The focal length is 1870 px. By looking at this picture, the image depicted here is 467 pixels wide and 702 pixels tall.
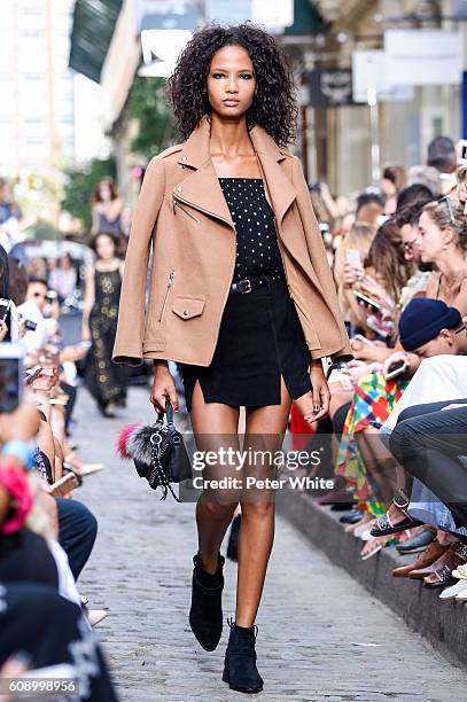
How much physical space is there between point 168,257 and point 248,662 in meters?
1.36

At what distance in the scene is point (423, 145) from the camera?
23.4 m

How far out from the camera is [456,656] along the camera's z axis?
6.75m

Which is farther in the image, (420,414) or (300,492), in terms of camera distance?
(300,492)

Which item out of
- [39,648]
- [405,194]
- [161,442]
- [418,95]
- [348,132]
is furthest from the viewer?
[348,132]

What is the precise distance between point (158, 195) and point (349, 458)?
2.96 m

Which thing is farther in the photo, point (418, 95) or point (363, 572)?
point (418, 95)

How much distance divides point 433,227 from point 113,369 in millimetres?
10520

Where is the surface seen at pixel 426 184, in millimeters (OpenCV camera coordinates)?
(1229, -1065, 11914)

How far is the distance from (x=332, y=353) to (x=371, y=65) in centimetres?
1601

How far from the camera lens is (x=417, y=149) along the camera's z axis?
23516 millimetres

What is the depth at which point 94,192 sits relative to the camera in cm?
2306

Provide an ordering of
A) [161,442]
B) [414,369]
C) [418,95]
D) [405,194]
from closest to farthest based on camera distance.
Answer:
[161,442] < [414,369] < [405,194] < [418,95]

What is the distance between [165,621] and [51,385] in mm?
1666

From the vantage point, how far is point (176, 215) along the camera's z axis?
628cm

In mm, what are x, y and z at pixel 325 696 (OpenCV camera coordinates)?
(298, 1123, 6066)

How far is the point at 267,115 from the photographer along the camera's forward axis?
6500mm

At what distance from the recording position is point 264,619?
769 cm

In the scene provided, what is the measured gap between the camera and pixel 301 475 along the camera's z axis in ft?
36.6

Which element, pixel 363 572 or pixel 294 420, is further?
pixel 294 420

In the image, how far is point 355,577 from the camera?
8.98 meters

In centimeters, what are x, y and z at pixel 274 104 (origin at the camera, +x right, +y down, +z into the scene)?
(14, -86, 650)

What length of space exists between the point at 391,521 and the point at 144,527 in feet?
11.8
